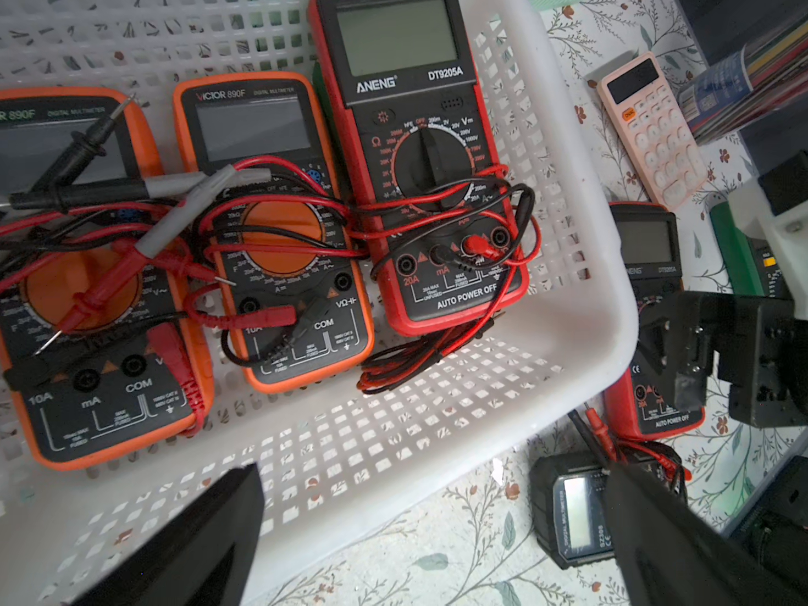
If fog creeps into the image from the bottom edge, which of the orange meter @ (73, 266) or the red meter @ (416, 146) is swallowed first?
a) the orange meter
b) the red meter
a
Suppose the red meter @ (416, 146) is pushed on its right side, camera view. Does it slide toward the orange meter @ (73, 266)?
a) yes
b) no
a
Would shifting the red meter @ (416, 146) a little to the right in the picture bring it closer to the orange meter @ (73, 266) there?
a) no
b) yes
a
